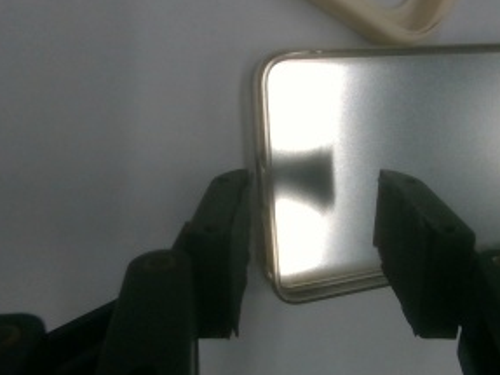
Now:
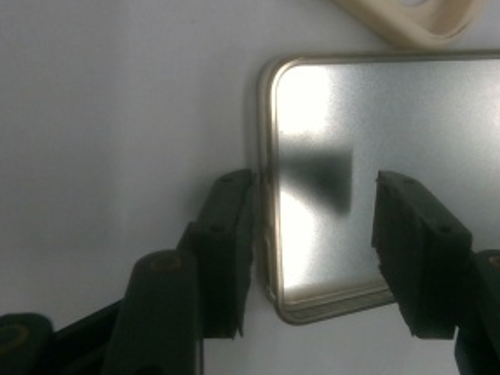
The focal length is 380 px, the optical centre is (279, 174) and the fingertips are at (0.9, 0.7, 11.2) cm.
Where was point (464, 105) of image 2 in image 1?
[447, 98]
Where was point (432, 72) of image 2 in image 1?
[415, 66]
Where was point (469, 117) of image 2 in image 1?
[453, 110]
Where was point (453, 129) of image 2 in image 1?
[438, 122]
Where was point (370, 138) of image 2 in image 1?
[358, 129]
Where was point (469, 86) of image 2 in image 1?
[451, 80]
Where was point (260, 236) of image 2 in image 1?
[257, 231]
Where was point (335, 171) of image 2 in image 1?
[327, 161]
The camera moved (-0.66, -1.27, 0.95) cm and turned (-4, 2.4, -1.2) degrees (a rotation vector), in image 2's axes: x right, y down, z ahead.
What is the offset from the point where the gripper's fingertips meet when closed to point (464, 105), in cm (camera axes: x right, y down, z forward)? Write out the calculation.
Same point in image 1: (447, 98)
Lens distortion: small
With the camera's turn undone = (447, 98) rotated by (4, -2.4, 1.2) degrees = (433, 75)
Parallax in x = 433 - 464 = -31 px
Pixels from centre = 433 - 279 = 154 px
Depth = (focal length * move right - pixels from centre * move ahead) / parallax = (380 * (-0.66) - 154 * 0.95) / (-31) = (-250.8 - 146.3) / (-31) = -397.1 / (-31) = 12.8 cm
Right of the camera = (x - centre x) * depth / focal length = (464 - 279) * 12.8 / 380 = 6.2 cm
Down from the camera = (y - centre y) * depth / focal length = (105 - 174) * 12.8 / 380 = -2.3 cm
From the fingertips = (right, down, depth) - fingertips = (6.2, -2.3, 12.8) - (0.9, 0.7, 11.2) = (5.3, -3.0, 1.6) cm
Between the fingers? no
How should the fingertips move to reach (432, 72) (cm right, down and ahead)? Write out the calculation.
Same point in image 1: (415, 66)
Lens distortion: small
With the camera's turn undone = (415, 66) rotated by (4, -2.4, 1.2) degrees = (403, 41)
Parallax in y = 41 - 72 = -31 px
Pixels from centre = 41 - 174 = -133 px
Depth = (focal length * move down - pixels from centre * move ahead) / parallax = (380 * (-1.27) - (-133) * 0.95) / (-31) = (-482.6 - (-126.35)) / (-31) = -356.25 / (-31) = 11.5 cm
Right of the camera = (x - centre x) * depth / focal length = (432 - 279) * 11.5 / 380 = 4.6 cm
Down from the camera = (y - centre y) * depth / focal length = (72 - 174) * 11.5 / 380 = -3.1 cm
From the fingertips = (right, down, depth) - fingertips = (4.6, -3.1, 11.5) - (0.9, 0.7, 11.2) = (3.7, -3.8, 0.3) cm
Between the fingers? no
